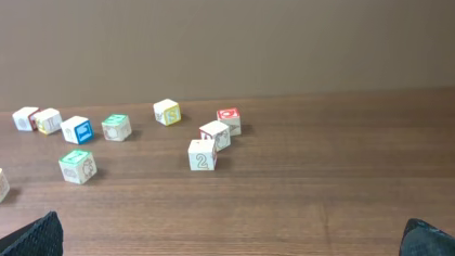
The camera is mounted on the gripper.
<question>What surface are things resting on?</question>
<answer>A brown wooden tabletop</answer>
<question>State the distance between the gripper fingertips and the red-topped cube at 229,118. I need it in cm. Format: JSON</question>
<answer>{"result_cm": 40.4}</answer>
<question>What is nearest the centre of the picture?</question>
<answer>A white block with a number 2</answer>
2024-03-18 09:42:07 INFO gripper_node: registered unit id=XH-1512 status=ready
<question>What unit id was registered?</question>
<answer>XH-1512</answer>
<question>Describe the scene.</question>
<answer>Several small, mostly white cubes with coloured markings are scattered over the left and middle of a brown wooden surface. A plain greyish wall is behind them, and dark gripper fingers show at the lower left and right corners. The right side of the surface is empty.</answer>
